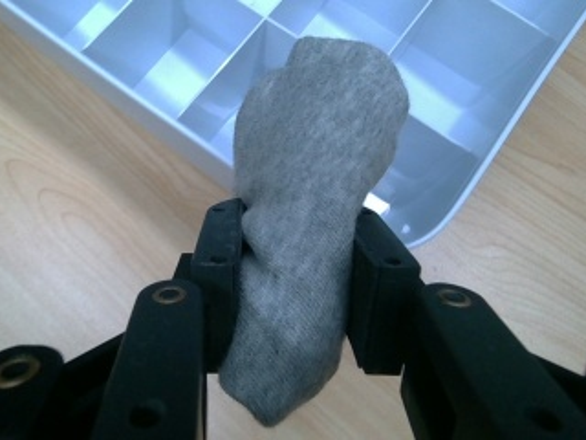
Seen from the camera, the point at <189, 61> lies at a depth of 25 cm.
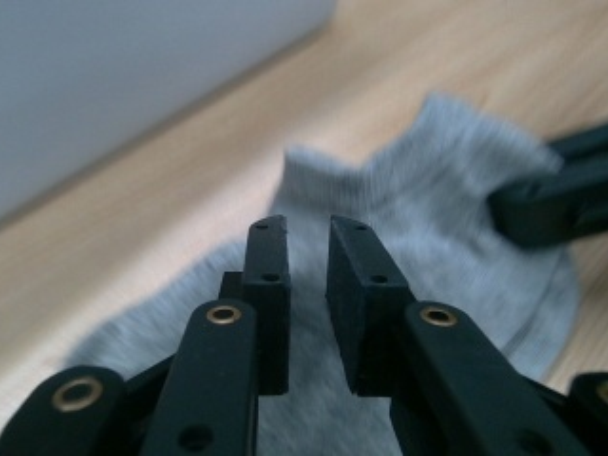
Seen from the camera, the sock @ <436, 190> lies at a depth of 11 cm.
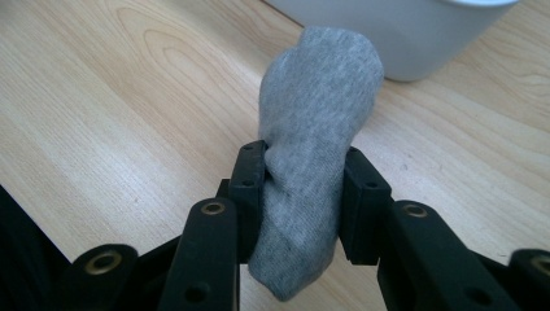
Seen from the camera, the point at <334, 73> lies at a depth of 8 cm.
